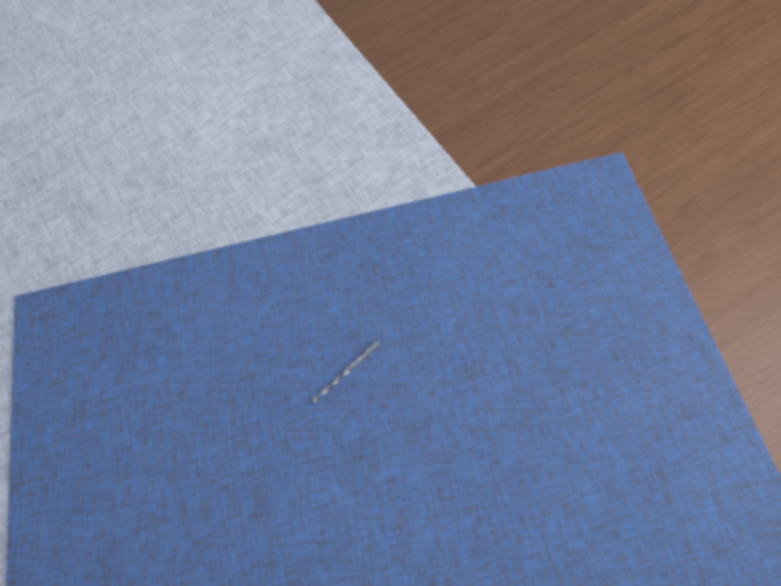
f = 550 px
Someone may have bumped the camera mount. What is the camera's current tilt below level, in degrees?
68
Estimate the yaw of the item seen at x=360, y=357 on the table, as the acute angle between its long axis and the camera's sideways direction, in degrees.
42
